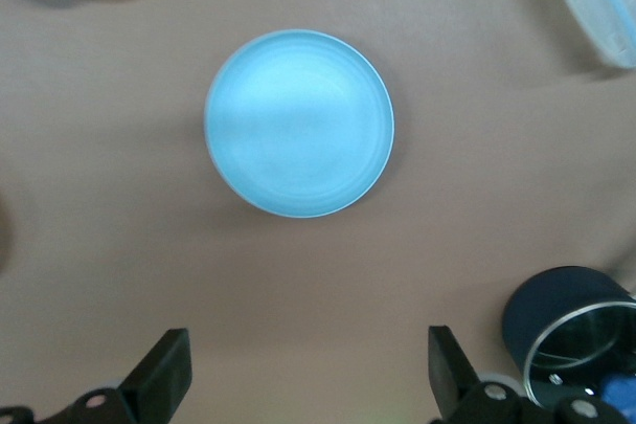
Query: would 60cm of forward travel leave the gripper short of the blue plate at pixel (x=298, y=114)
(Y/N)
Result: N
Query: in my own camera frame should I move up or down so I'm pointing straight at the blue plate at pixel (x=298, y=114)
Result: up
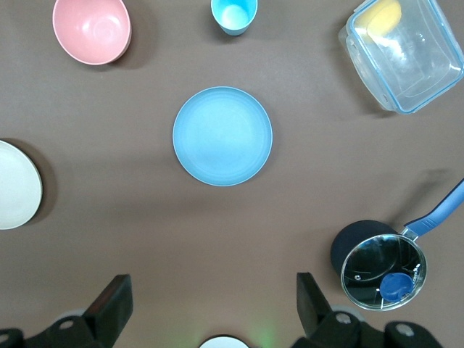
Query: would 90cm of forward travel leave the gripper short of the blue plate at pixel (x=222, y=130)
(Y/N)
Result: N
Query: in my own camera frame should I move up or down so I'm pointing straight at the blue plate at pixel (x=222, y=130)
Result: up
